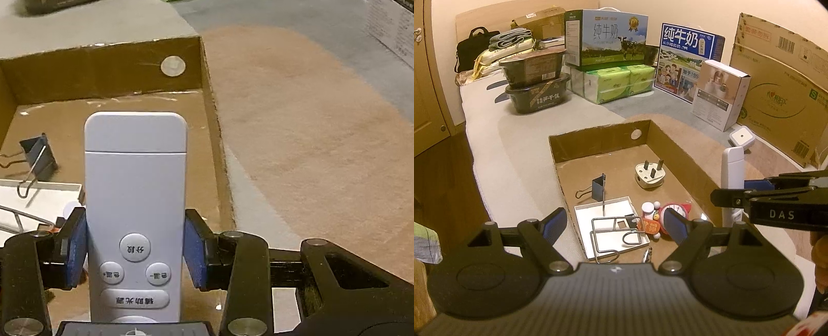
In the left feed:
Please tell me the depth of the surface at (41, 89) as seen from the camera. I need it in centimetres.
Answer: 37.0 cm
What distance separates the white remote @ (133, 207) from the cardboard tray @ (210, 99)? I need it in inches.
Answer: 7.9 in
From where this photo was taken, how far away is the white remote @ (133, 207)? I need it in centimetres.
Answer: 12.9 cm
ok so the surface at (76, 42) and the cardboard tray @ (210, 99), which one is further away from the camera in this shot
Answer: the surface at (76, 42)
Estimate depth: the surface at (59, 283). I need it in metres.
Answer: 0.094 m
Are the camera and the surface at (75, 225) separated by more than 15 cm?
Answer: no
